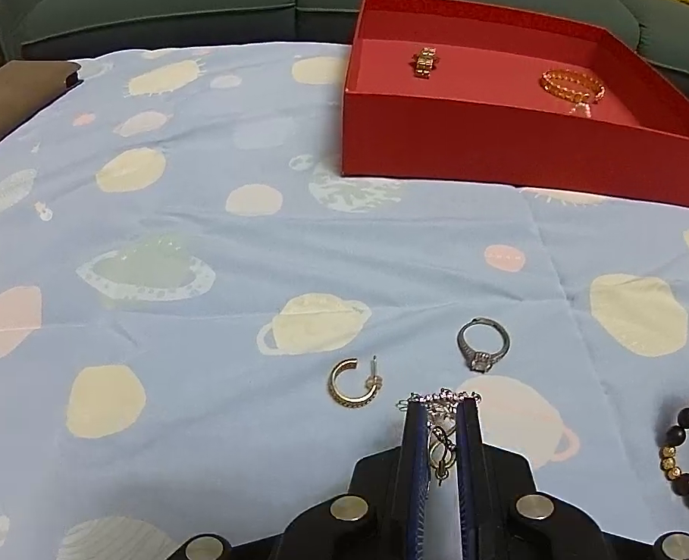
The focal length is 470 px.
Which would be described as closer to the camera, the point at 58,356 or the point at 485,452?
the point at 485,452

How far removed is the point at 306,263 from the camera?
201mm

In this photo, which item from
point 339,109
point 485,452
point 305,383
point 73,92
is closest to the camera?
point 485,452

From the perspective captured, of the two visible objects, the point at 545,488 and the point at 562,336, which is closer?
the point at 545,488

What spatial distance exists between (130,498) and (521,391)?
0.461 ft

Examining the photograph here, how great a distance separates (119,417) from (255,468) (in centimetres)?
5.5

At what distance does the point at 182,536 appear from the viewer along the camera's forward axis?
122 mm

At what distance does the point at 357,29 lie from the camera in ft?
0.918

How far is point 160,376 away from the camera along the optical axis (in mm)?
161

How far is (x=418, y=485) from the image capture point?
89mm

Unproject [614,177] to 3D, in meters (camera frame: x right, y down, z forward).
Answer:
(0.148, -0.060, 0.227)

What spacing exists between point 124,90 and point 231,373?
29.1 cm

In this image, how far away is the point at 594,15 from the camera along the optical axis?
0.732 m

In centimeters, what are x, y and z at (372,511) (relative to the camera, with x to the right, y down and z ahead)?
(0.4, 4.2, 7.9)

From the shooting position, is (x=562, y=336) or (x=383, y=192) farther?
(x=383, y=192)

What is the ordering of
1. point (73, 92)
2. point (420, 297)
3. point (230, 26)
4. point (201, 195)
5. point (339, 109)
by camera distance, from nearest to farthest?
point (420, 297) → point (201, 195) → point (339, 109) → point (73, 92) → point (230, 26)

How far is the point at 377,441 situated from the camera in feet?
0.478

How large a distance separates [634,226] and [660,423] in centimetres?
12.3

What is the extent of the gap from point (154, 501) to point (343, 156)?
0.178 m

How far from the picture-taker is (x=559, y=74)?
358 millimetres

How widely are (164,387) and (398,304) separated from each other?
95 mm

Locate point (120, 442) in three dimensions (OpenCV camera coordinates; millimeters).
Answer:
(-80, 53, 143)

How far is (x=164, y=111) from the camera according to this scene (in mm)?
301
